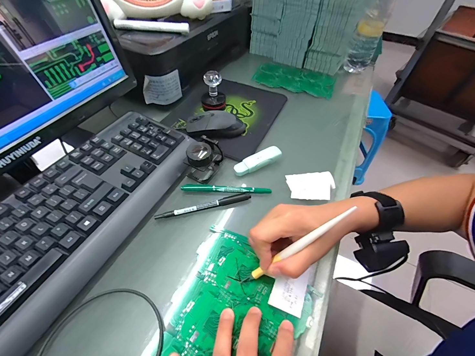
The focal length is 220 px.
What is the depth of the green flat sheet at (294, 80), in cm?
59.5
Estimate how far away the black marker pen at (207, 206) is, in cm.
32.5
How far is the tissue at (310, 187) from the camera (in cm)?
35.4
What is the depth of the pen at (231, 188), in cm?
34.6
